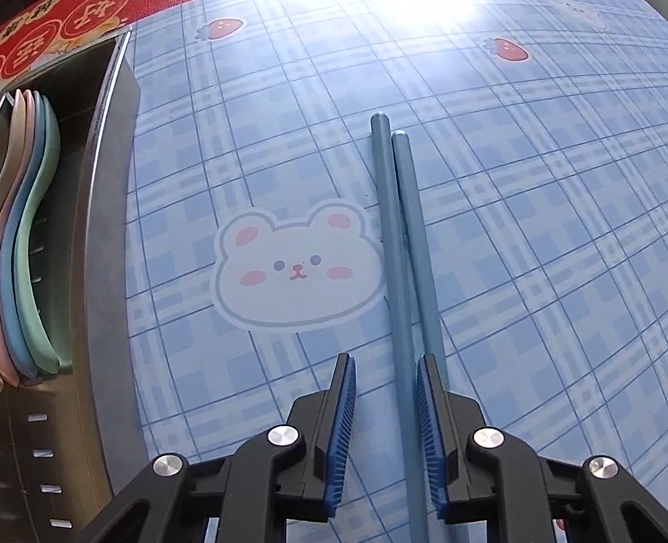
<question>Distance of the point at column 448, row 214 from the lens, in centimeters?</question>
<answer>15.3 centimeters</answer>
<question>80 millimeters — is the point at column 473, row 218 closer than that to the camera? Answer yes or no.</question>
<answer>no</answer>
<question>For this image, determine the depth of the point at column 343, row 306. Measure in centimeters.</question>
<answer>14.0 centimeters</answer>
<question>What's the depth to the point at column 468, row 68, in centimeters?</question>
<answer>18.6 centimeters</answer>
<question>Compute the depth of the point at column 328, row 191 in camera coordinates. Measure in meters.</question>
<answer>0.157 meters</answer>
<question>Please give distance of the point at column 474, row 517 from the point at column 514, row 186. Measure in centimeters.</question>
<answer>14.1 centimeters</answer>
